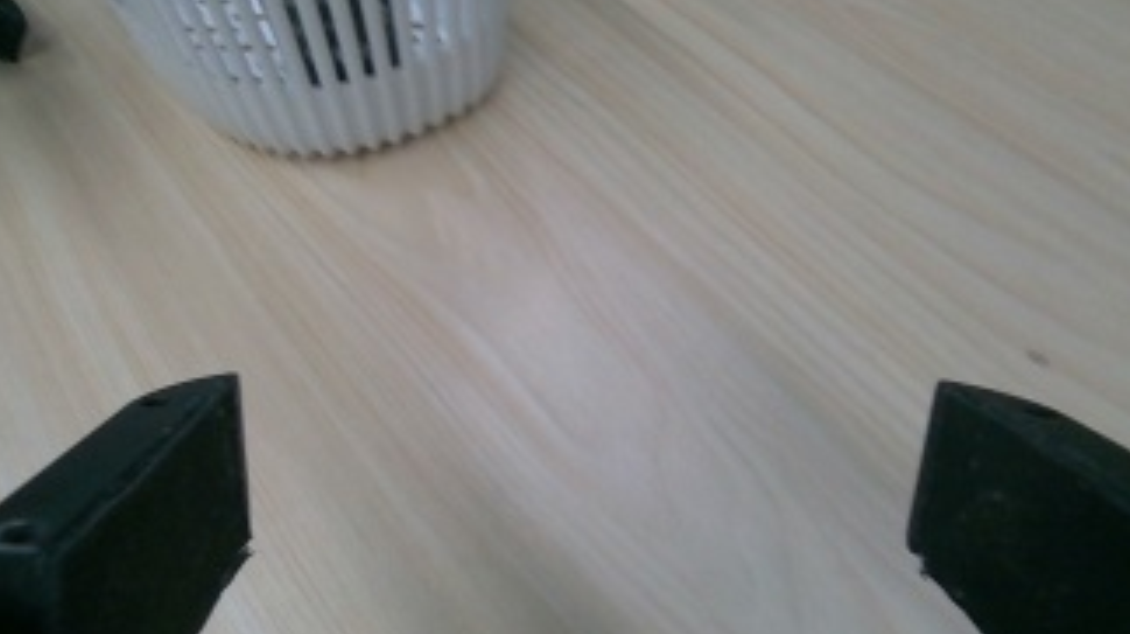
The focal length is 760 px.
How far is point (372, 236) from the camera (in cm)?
23.0
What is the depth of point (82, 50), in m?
0.280
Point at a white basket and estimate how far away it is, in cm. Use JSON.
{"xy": [320, 33], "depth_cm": 20.2}
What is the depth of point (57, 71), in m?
0.274
